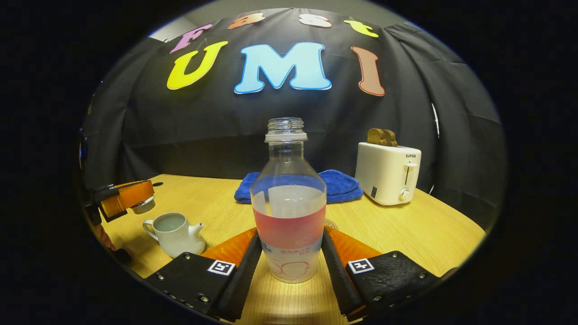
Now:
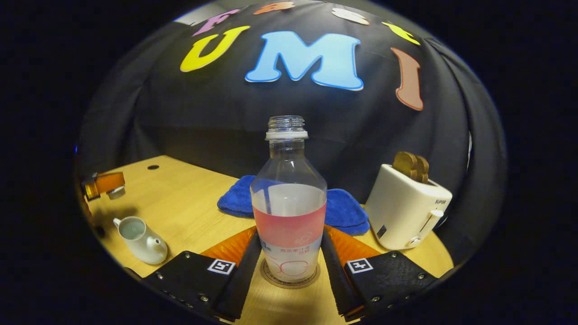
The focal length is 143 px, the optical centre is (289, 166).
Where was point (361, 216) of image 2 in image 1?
[353, 183]
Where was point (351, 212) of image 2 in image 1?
[344, 183]
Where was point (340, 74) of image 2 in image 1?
[312, 78]
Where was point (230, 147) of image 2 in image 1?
[230, 152]
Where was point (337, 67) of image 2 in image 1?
[308, 73]
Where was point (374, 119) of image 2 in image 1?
[345, 110]
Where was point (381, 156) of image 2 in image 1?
[357, 136]
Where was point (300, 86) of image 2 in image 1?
[282, 92]
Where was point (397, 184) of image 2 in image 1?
[374, 153]
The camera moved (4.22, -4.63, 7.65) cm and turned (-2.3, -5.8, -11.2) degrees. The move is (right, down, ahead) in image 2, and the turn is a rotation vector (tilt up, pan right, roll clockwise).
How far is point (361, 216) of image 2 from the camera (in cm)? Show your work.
Same point in image 1: (353, 183)
Lens distortion: too large to triangulate
Depth ≈ 26.2 cm
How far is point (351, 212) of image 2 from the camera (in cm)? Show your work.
Same point in image 1: (344, 183)
Lens distortion: too large to triangulate
Depth ≈ 28.0 cm
